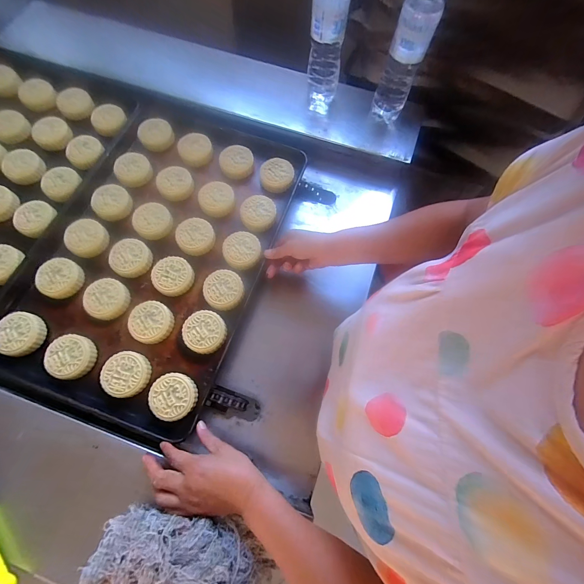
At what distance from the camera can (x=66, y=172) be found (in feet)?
1.887

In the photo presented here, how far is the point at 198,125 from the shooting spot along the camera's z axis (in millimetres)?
627

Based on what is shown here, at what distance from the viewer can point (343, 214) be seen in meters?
0.623

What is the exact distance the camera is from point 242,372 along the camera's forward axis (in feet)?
1.680

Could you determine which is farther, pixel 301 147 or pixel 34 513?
pixel 301 147

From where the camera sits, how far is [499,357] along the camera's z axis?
19.7cm

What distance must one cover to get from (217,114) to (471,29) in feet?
1.919

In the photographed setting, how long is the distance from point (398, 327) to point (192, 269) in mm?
393

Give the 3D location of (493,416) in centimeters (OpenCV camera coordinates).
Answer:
(12.9, 8.0, 18.6)

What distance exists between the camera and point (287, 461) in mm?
460

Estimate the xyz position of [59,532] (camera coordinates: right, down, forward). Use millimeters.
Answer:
(-334, 346, 401)

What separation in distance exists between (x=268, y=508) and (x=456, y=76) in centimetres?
95.1

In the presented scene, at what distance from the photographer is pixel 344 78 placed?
2.332 ft

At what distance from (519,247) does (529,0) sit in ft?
2.463

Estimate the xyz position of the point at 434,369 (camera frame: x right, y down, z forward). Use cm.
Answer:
(11.3, 6.2, 23.0)

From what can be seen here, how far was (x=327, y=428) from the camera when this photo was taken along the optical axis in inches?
12.85

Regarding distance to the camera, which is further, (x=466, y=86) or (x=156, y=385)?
(x=466, y=86)

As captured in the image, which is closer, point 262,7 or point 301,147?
point 301,147

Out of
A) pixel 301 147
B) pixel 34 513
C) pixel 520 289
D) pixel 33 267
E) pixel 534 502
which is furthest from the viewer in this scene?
pixel 301 147

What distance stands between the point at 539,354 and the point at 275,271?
389 mm

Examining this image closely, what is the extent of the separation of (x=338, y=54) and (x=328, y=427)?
67.1 centimetres

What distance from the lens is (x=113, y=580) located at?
31.1 cm

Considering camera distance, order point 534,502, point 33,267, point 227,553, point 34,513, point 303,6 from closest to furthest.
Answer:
1. point 534,502
2. point 227,553
3. point 34,513
4. point 33,267
5. point 303,6
